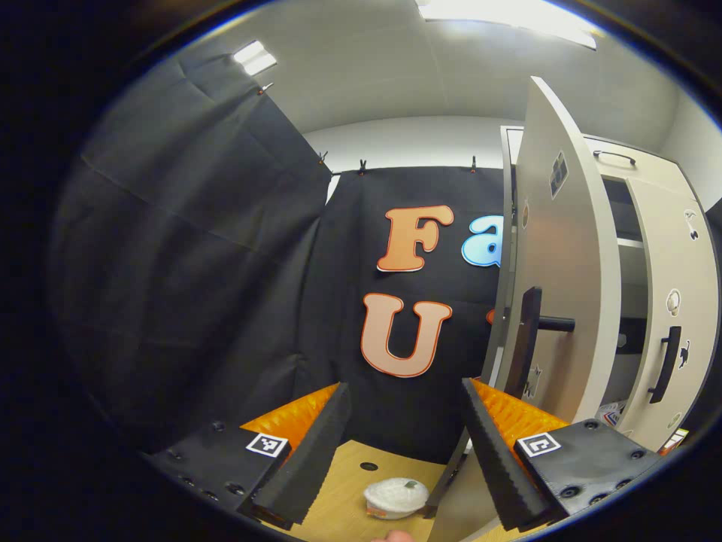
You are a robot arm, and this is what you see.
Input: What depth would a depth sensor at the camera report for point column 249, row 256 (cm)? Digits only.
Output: 75.4
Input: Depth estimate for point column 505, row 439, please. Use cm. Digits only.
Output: 6.2
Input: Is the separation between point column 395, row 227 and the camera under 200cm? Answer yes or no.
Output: yes
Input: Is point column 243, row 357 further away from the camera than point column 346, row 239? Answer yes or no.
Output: no
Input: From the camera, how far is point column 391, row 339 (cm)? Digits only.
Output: 85.1
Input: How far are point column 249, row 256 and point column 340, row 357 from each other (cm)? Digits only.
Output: 56.3
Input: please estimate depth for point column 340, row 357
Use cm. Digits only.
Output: 93.0
